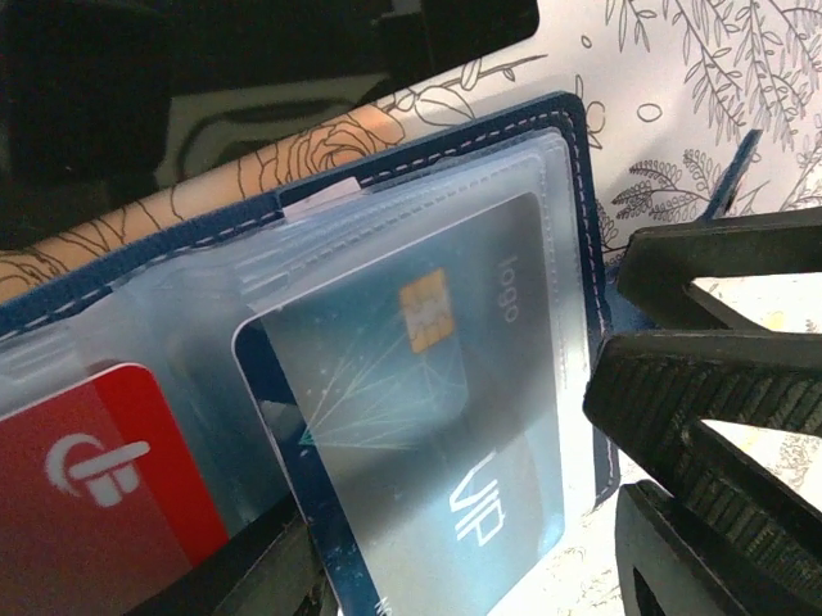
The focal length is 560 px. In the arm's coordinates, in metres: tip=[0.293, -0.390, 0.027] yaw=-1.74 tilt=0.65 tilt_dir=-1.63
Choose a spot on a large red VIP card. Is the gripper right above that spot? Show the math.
Large red VIP card: pixel (71, 512)
Spot straight below the gripper: (446, 473)
Error right in the picture ≈ -0.054 m
Error up in the picture ≈ 0.020 m, ignoring height (the point only appears below the landing spot because of the viewpoint)
Picture right, in the arm's axes = (cos(yaw), sin(yaw)) = (cos(-1.74), sin(-1.74)) = (-0.168, -0.986)
Picture up, in the arm's axes = (-sin(yaw), cos(yaw)) = (0.986, -0.168)
Move = error right × picture right + error up × picture up = -0.054 × (-0.168, -0.986) + 0.020 × (0.986, -0.168) = (0.029, 0.050) m
Goal = tip + move = (0.293, -0.390) + (0.029, 0.050) = (0.322, -0.340) m
Length of the move = √(0.029² + 0.050²) = 0.058 m
Lined up (within 0.02 m)? 0.058 ≥ 0.02, so no
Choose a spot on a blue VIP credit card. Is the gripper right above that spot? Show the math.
Blue VIP credit card: pixel (400, 365)
Spot straight below the gripper: (446, 473)
Error right in the picture ≈ -0.008 m
Error up in the picture ≈ 0.025 m
Picture right, in the arm's axes = (cos(yaw), sin(yaw)) = (cos(-1.74), sin(-1.74)) = (-0.168, -0.986)
Picture up, in the arm's axes = (-sin(yaw), cos(yaw)) = (0.986, -0.168)
Move = error right × picture right + error up × picture up = -0.008 × (-0.168, -0.986) + 0.025 × (0.986, -0.168) = (0.026, 0.004) m
Goal = tip + move = (0.293, -0.390) + (0.026, 0.004) = (0.319, -0.386) m
Length of the move = √(0.026² + 0.004²) = 0.026 m
Lined up (within 0.02 m)? 0.026 ≥ 0.02, so no
